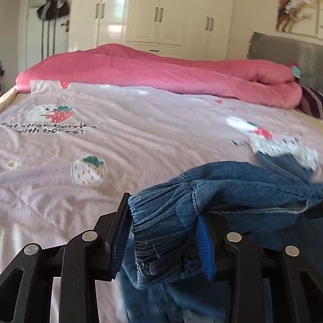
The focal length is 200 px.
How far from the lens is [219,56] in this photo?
2.73 meters

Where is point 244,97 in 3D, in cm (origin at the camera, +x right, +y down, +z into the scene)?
(38.7, -29.2, 83.8)

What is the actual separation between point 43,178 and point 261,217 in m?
0.29

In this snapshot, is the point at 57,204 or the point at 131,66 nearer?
the point at 57,204

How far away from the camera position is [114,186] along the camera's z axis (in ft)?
0.96

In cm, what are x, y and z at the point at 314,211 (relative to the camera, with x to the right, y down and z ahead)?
(13.3, 4.5, 13.2)

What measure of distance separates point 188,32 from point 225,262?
9.952 feet

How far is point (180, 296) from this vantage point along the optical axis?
0.445 ft

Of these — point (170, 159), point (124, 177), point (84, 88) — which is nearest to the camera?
point (124, 177)

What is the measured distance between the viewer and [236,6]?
7.322 ft

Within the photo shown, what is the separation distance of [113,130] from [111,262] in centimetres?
40.1

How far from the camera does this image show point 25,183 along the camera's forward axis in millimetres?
252

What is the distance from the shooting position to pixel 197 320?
0.12 m

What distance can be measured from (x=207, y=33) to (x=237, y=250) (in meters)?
3.16

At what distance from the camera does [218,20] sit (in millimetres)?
2373

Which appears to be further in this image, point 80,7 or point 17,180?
point 80,7

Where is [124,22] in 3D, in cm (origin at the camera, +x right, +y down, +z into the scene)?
(-49.3, -182.9, 212.5)

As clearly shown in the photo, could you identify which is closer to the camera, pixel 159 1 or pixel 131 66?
pixel 131 66

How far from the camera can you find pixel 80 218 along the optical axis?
0.23 meters

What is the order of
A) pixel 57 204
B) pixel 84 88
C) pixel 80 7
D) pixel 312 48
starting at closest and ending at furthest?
pixel 57 204 → pixel 84 88 → pixel 312 48 → pixel 80 7

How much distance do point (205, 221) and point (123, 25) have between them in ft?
9.19

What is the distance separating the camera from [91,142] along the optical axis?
37.9 cm

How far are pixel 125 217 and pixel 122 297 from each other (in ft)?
0.33
